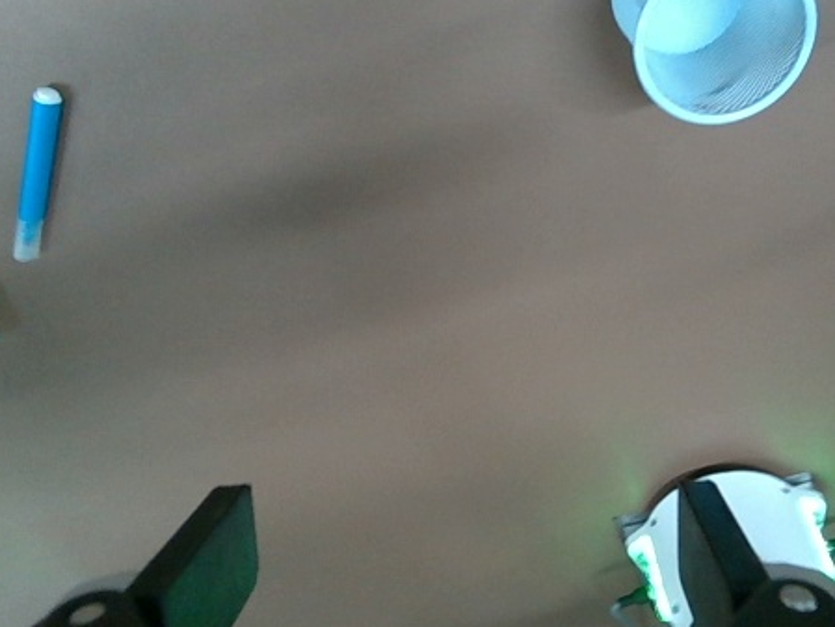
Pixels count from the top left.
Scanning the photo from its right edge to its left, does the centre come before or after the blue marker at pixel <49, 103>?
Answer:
before
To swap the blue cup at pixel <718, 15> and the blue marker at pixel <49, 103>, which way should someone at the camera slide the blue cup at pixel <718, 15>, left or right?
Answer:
left
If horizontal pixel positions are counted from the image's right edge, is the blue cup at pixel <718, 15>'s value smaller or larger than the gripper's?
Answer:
smaller
